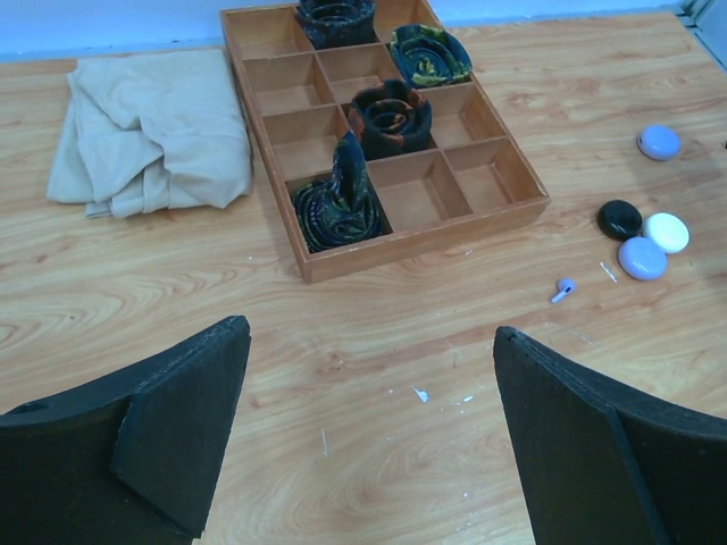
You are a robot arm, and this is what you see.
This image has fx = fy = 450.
Q1. What's the camera's distance to the lilac puck seen at (644, 261) (cm)? Just the number.
A1. 46.5

Q2. Let's figure out how wide the lilac puck seen at (644, 261) is. In cm, please. Just the number.
A2. 5.0

Q3. The lilac earbud seen at (566, 284) is how far from the lilac puck seen at (644, 261) (cm)? Just the number.
A3. 9.3

